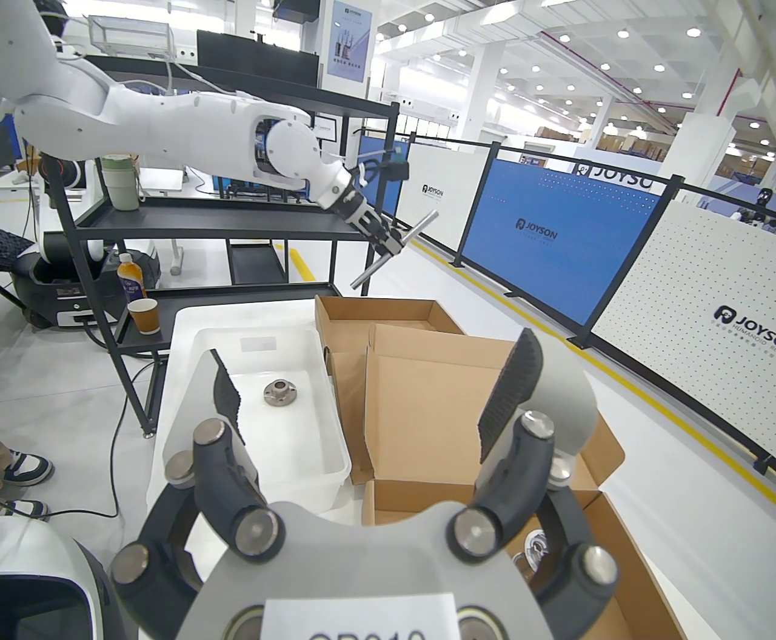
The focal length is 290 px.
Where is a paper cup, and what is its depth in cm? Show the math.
Pixel: (143, 310)
Endpoints: (141, 299), (145, 334)
Size in the image = sqrt((145 - 141)^2 + (334 - 299)^2) = 35 px
Actual size: about 12.7 cm
Distance = focal length * actual size / size in the image = 290 * 12.7 / 35 = 105.2 cm
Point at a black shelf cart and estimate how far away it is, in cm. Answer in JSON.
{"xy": [182, 223], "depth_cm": 80.3}
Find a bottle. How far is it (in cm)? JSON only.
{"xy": [130, 274], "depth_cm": 101.0}
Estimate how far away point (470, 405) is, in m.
0.419
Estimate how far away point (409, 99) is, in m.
4.894
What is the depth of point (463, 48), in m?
3.985
